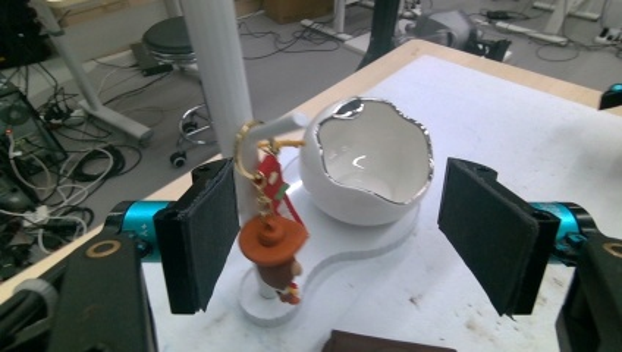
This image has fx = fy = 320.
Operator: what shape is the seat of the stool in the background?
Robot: round
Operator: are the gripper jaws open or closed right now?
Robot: The gripper jaws are open.
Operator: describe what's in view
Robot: A white bowl-like cup with a silver wavy rim and a hanging keychain with a brown-hatted figure sit on a white stand on a table, between two black gripper fingers, with cables and a stool on the floor behind.
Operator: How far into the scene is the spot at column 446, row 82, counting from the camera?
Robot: Roughly 58 cm.
